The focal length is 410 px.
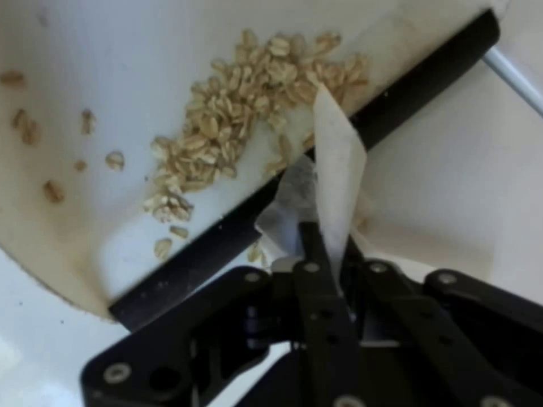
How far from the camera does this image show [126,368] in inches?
3.28

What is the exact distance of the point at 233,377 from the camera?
0.373 ft

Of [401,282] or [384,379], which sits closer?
[384,379]

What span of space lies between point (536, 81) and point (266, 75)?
0.410 ft

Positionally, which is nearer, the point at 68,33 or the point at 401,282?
the point at 401,282

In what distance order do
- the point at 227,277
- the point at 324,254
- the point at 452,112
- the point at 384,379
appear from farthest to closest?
the point at 452,112, the point at 324,254, the point at 227,277, the point at 384,379

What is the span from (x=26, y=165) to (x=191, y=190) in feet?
0.20

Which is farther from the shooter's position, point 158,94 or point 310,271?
point 158,94

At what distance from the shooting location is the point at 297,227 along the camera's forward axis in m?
0.17

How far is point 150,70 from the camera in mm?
156

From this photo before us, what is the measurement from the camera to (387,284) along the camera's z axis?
4.76 inches

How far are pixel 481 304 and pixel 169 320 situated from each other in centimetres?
8.0

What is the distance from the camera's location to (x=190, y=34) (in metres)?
0.16

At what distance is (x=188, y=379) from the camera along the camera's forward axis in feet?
0.28

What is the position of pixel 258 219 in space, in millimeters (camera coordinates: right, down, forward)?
(-5, 6, 162)

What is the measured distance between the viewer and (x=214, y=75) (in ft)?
0.52

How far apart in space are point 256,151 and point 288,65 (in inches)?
1.40

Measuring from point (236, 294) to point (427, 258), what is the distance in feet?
0.36

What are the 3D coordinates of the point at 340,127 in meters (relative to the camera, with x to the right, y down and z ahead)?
(0.026, -0.029, 0.162)

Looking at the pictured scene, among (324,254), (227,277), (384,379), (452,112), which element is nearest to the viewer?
(384,379)

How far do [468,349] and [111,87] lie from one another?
0.466 ft

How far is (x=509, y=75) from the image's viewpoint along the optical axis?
192 mm

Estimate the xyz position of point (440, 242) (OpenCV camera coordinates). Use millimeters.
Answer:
(75, 18, 190)
